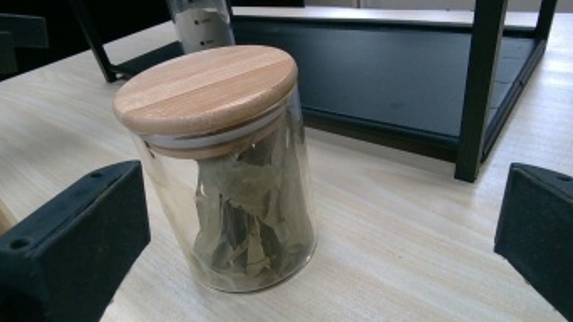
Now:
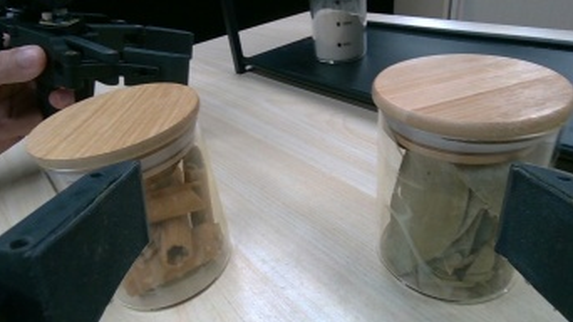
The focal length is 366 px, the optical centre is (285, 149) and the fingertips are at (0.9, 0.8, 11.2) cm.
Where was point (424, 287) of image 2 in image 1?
[215, 283]
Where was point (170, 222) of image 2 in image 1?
out of view
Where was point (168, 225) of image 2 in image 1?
out of view
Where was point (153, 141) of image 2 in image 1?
out of view
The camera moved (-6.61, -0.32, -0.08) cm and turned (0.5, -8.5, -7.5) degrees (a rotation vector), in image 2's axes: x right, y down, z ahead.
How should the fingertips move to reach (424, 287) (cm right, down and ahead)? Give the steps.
Same point in image 1: (215, 283)
Lens distortion: small
With the camera's turn undone = (215, 283) rotated by (-0.5, 8.5, 7.5) degrees = (253, 277)
Disparity in x = 253 - 424 = -171 px
Pixels from centre = 253 - 285 = -32 px
Depth = (focal length * move right - pixels from centre * move ahead) / disparity = (366 * (-6.61) - (-32) * (-0.08)) / (-171) = (-2419.26 - 2.56) / (-171) = -2421.82 / (-171) = 14.2 cm
Right of the camera = (x - centre x) * depth / focal length = (424 - 285) * 14.2 / 366 = 5.4 cm
Down from the camera = (y - centre y) * depth / focal length = (287 - 149) * 14.2 / 366 = 5.4 cm
From the fingertips = (right, down, depth) - fingertips = (5.4, 5.4, 14.2) - (0.9, 0.8, 11.2) = (4.5, 4.6, 3.0) cm
Between the fingers? no
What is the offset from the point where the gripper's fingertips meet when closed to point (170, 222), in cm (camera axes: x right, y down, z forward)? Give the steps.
Same point in image 1: out of view, so can't triangulate
Depth ≈ 13.6 cm
Right of the camera = (x - centre x) * depth / focal length = (170 - 285) * 13.6 / 366 = -4.3 cm
Down from the camera = (y - centre y) * depth / focal length = (222 - 149) * 13.6 / 366 = 2.7 cm
From the fingertips = (right, down, depth) - fingertips = (-4.3, 2.7, 13.6) - (0.9, 0.8, 11.2) = (-5.2, 1.9, 2.4) cm
Between the fingers? no
